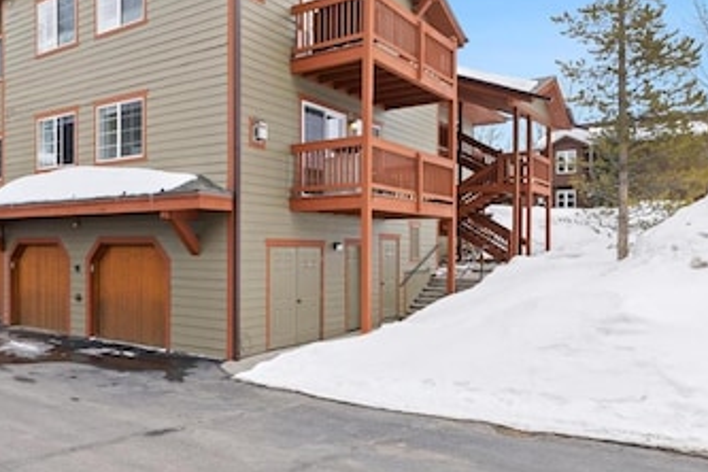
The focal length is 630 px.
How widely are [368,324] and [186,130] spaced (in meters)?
5.41

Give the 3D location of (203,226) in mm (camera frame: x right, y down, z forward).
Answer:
(-3038, -189, 12265)

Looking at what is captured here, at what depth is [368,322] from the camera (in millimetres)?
12862

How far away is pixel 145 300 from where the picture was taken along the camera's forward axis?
1339 cm

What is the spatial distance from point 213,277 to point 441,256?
11569 mm

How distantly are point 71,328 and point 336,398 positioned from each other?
8.42 m

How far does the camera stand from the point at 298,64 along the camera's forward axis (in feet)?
43.3

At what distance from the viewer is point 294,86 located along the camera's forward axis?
13.5 metres

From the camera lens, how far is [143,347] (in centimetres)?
1329

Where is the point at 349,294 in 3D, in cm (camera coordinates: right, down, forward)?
(-17, 140, 1563)

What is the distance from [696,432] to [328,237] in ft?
28.1

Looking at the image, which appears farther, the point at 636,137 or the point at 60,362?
the point at 636,137

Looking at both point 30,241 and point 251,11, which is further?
point 30,241

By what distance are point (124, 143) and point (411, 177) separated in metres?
6.52

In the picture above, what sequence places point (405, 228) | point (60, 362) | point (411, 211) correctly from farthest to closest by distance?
1. point (405, 228)
2. point (411, 211)
3. point (60, 362)

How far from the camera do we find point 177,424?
25.3 feet

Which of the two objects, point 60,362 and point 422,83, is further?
point 422,83

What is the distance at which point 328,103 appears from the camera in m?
14.8

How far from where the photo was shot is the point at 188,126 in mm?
12450

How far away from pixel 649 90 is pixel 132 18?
11.9 m

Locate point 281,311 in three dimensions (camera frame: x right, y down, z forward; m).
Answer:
(-1.55, 1.56, 13.15)

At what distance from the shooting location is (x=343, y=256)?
50.3ft

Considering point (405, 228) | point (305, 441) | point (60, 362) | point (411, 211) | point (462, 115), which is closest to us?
point (305, 441)
